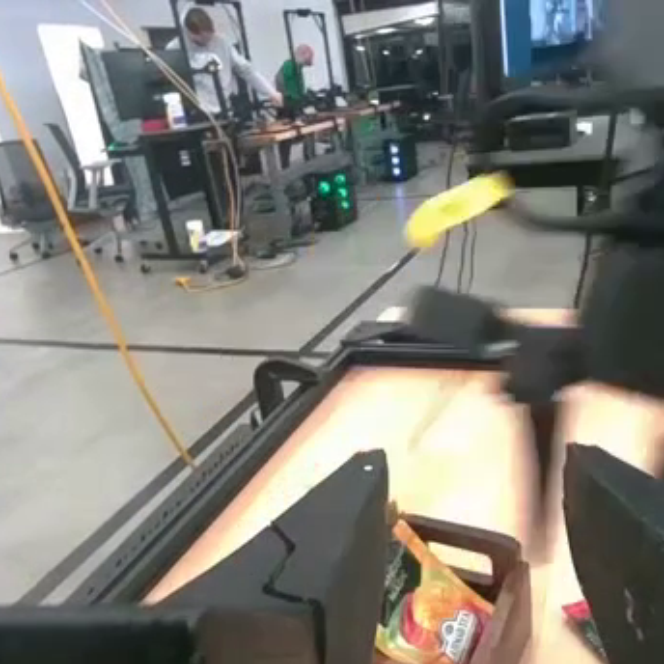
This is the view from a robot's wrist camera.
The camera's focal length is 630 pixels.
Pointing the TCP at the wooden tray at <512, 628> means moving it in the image down.
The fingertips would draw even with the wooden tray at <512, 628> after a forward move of 0.161 m.
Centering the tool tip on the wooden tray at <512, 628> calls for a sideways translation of 0.042 m right.
